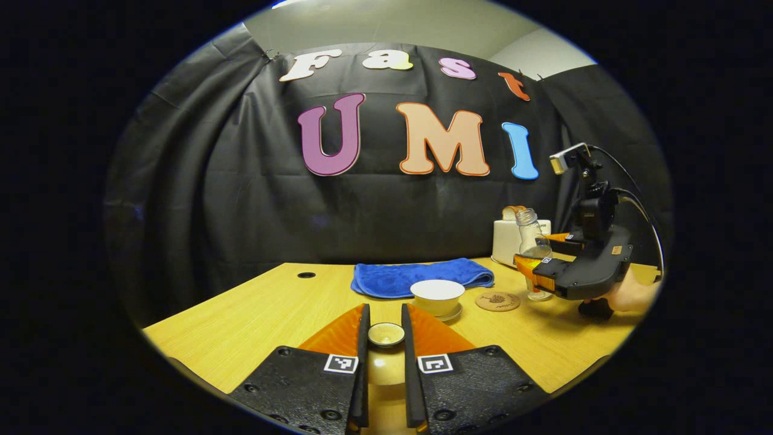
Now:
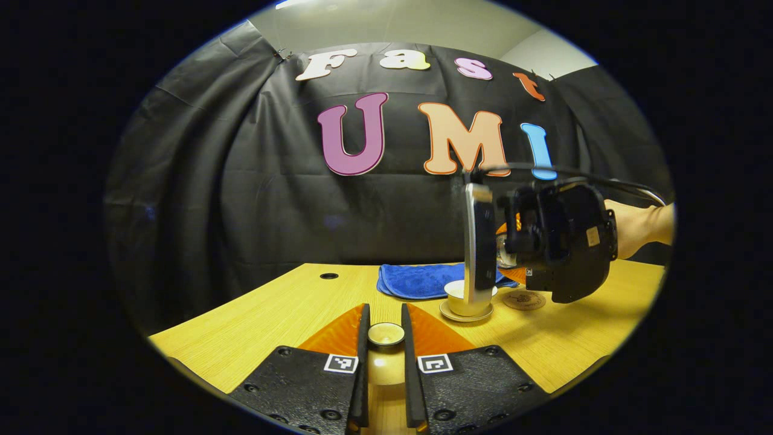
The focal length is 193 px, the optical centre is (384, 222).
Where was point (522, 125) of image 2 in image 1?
[503, 125]
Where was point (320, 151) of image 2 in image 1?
[300, 152]
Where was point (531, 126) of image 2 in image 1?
[513, 125]
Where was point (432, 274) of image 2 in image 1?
[405, 274]
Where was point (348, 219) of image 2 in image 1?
[325, 219]
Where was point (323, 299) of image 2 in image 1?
[299, 298]
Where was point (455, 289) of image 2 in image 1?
[421, 289]
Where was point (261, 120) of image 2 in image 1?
[244, 121]
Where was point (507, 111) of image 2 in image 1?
[488, 110]
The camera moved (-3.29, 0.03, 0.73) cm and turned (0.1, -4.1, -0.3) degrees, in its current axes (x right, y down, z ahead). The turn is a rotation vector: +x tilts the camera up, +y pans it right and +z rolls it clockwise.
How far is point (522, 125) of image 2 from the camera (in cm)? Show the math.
Match in image 1: (503, 125)
Lens distortion: too large to triangulate
Depth by eye ≈ 59.2 cm
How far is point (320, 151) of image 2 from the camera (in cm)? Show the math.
Match in image 1: (300, 152)
Lens distortion: too large to triangulate
Depth by eye ≈ 61.8 cm
